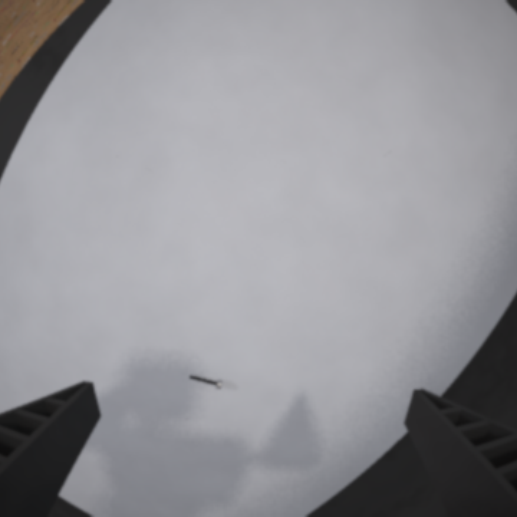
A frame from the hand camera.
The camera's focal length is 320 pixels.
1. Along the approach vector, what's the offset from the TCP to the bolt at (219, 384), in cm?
Approx. 8.0 cm
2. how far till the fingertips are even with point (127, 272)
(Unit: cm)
Approx. 8.4 cm
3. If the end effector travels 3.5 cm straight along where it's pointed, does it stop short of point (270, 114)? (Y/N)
Y
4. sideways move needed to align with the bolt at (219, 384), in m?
Left by 0.021 m
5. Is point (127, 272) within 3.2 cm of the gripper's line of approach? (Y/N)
N
